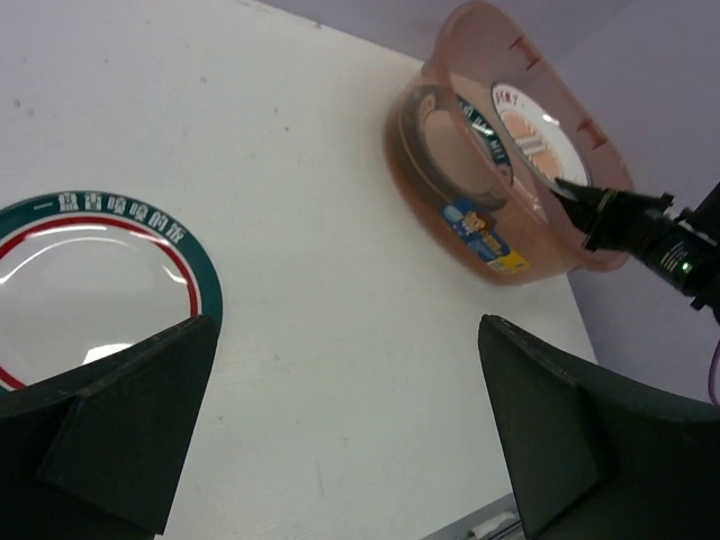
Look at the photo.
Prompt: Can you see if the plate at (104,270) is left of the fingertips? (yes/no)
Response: Yes.

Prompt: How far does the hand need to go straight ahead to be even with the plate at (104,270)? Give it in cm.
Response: 15.4 centimeters forward.

